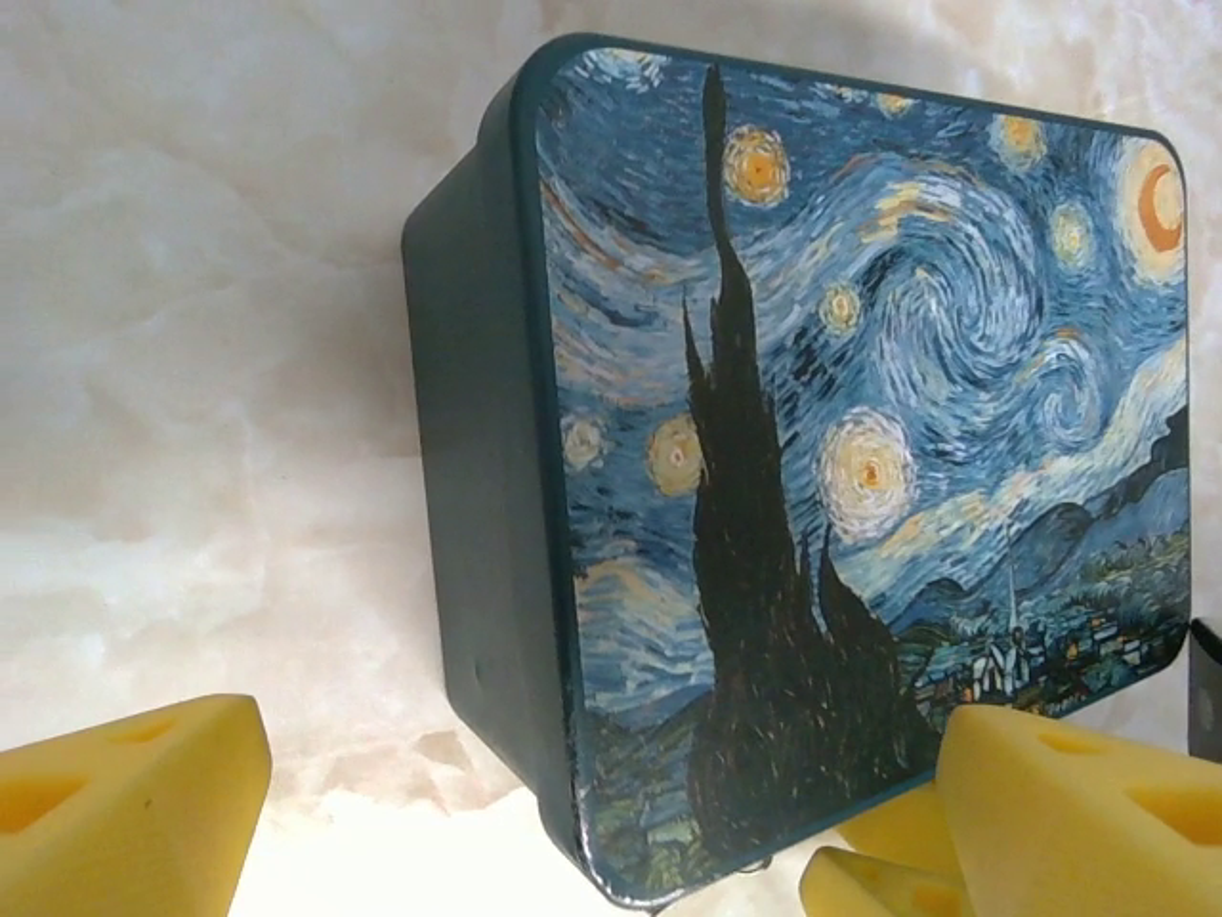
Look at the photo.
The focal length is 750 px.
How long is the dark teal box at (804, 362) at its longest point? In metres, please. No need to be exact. 0.18
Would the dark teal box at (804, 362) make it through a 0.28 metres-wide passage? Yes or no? yes
